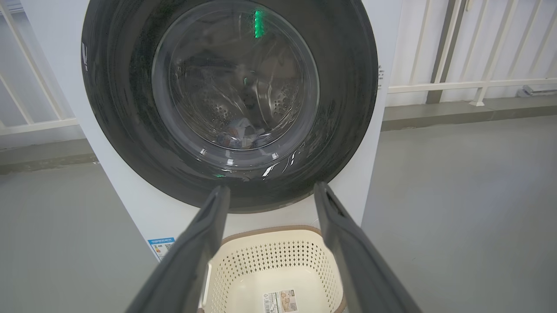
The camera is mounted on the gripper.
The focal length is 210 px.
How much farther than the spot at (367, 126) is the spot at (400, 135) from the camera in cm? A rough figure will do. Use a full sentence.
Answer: With the spot at (367, 126) set to zero depth, the spot at (400, 135) sits at 79 centimetres.
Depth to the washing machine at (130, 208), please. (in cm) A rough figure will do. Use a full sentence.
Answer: The distance between the lens and the washing machine at (130, 208) is 44 centimetres.
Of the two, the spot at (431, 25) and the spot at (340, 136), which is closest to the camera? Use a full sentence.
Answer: Between the spot at (340, 136) and the spot at (431, 25), the nearer to the camera turns out to be the spot at (340, 136).
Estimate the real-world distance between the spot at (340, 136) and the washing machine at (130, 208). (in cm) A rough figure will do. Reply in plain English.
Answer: Straight-line distance, the spot at (340, 136) to the washing machine at (130, 208): 46 centimetres.
